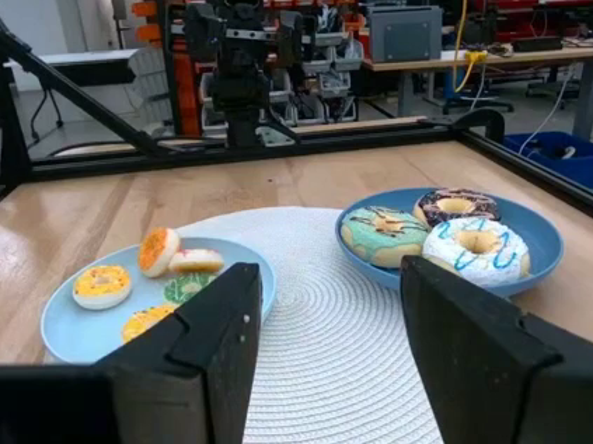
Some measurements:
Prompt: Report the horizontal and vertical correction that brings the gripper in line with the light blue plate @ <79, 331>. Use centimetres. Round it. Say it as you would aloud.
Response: Left seventeen centimetres, down seventeen centimetres.

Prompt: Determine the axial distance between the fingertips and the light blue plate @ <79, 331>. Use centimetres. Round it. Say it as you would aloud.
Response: Twenty centimetres.

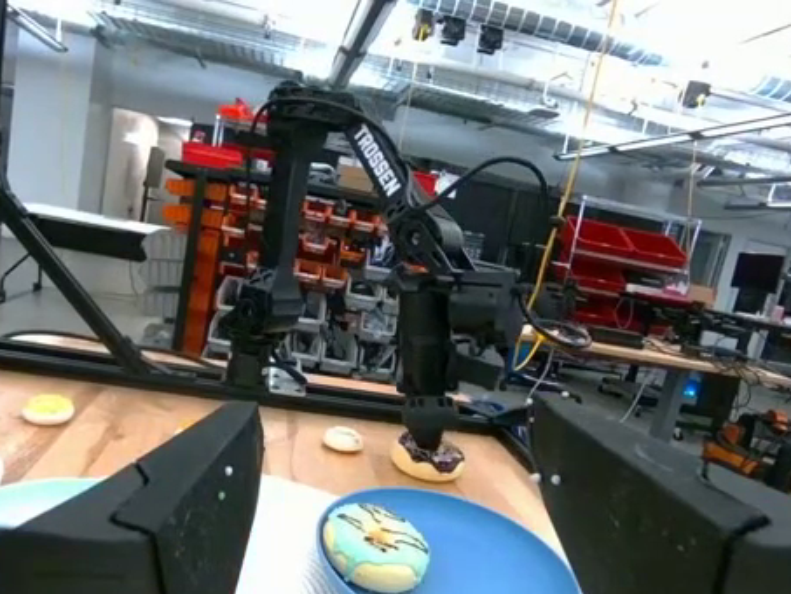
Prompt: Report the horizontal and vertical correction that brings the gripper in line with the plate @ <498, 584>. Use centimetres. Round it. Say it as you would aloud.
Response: Right eleven centimetres, down twenty-nine centimetres.

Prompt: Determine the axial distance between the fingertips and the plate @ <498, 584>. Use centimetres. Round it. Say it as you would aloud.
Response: Twenty-three centimetres.

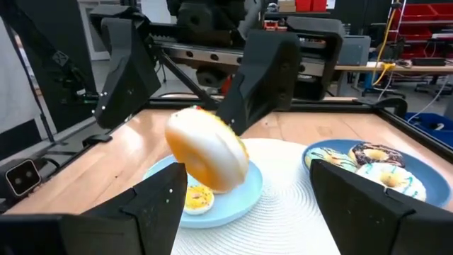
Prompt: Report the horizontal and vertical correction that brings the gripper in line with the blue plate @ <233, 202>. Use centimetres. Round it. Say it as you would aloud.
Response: Left zero centimetres, down fifteen centimetres.

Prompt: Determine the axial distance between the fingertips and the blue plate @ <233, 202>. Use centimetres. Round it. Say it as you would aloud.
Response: Seventeen centimetres.

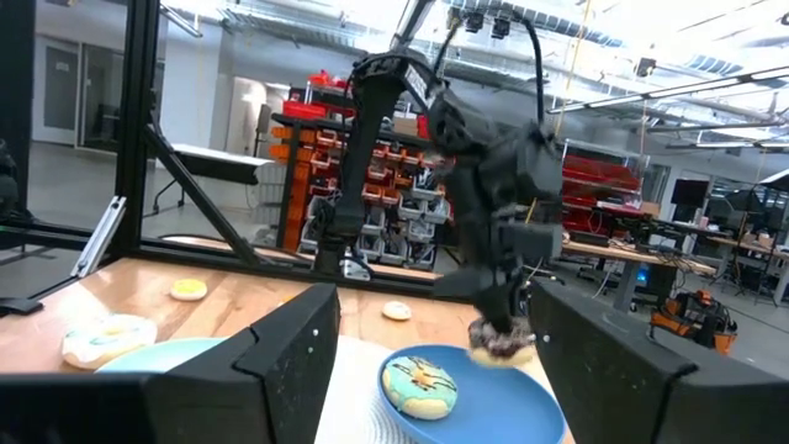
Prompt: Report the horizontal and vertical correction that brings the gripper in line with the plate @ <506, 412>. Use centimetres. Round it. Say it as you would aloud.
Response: Right eleven centimetres, down twenty-nine centimetres.

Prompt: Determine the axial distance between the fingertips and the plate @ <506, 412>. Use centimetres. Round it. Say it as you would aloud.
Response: Twenty-three centimetres.

